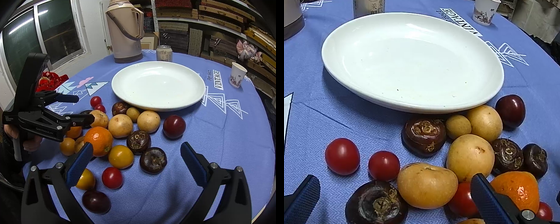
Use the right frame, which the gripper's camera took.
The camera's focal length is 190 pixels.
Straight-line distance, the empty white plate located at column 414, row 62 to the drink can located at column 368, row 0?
They're about 162mm apart.

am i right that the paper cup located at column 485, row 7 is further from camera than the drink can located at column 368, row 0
yes

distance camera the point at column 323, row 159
154mm from the camera.

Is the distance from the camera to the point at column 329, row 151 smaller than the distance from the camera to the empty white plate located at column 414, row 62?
yes

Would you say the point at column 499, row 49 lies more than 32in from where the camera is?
no

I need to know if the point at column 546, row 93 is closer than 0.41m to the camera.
yes

